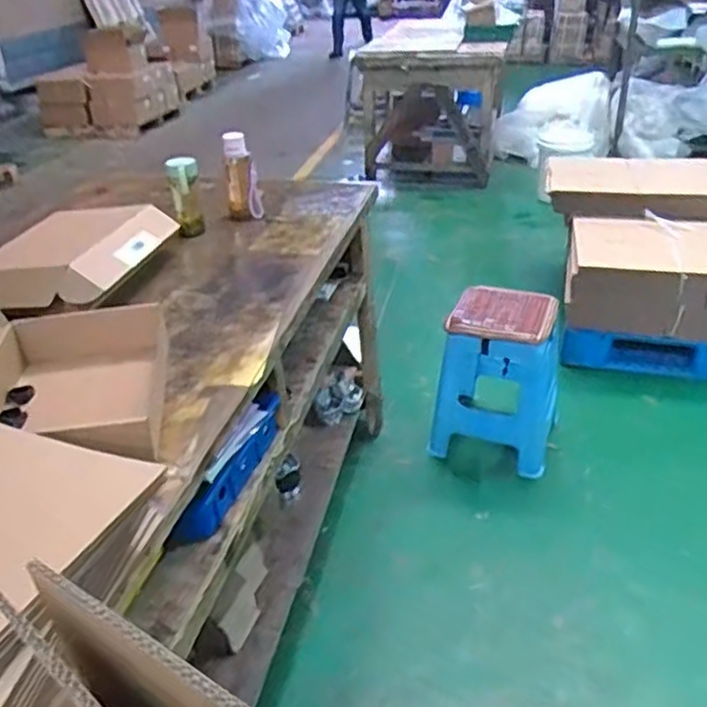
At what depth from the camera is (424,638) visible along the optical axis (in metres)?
1.61

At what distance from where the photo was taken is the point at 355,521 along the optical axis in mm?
1939

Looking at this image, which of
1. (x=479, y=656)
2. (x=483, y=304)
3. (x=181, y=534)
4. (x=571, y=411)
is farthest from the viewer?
(x=571, y=411)

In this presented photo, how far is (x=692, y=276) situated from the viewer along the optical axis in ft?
7.29

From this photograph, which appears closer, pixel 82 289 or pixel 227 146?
pixel 82 289

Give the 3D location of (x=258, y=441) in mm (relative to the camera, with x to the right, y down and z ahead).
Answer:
(-171, 158, 1267)

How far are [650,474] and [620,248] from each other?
76.5 centimetres

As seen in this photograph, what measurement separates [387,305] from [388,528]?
125.0 cm

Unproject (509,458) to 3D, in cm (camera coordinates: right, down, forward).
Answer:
(46.2, 31.2, 208.6)

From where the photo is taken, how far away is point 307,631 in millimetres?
1617

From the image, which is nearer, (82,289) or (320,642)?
(82,289)

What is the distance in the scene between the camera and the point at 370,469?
207.3 centimetres

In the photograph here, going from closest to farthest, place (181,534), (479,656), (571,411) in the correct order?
(181,534) < (479,656) < (571,411)

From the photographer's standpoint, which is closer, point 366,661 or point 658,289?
point 366,661

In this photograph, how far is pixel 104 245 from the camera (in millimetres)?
1352

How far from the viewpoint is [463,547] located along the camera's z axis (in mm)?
1840

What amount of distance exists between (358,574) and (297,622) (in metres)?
0.21

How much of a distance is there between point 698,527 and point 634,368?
0.65 metres

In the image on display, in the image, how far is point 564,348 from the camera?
2380 mm

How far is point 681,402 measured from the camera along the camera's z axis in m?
2.28

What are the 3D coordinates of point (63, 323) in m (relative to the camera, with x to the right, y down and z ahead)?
(-0.501, -0.052, 1.216)

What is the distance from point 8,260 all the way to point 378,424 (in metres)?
1.16

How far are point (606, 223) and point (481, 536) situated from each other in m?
1.23
